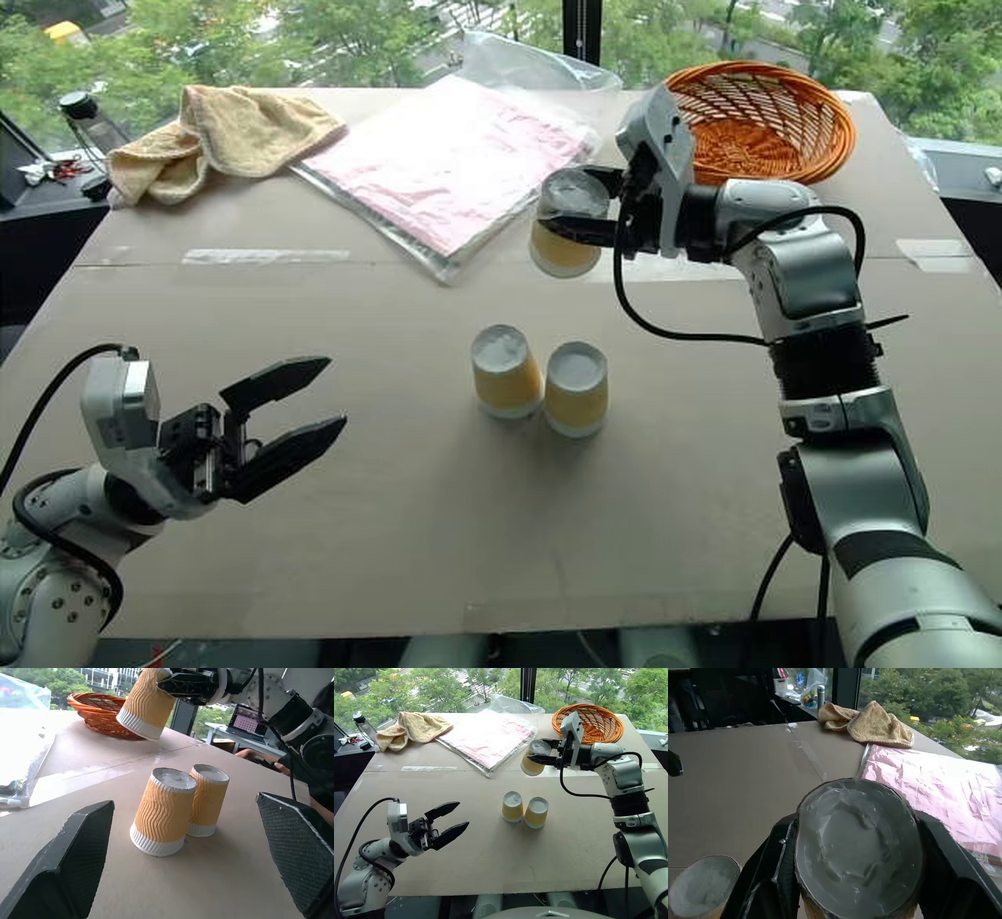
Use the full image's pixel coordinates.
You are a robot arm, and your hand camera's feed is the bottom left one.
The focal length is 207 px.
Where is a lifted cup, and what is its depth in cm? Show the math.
Pixel: (144, 700)
Endpoints: (131, 690), (170, 712)
Apparent size = sqrt((170 - 131)^2 + (712 - 690)^2) = 45 px
Actual size: about 6.7 cm
Depth = focal length * actual size / apparent size = 207 * 6.7 / 45 = 30.8 cm
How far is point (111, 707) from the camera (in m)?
0.577
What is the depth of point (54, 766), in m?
0.329
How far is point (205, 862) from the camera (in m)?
0.239
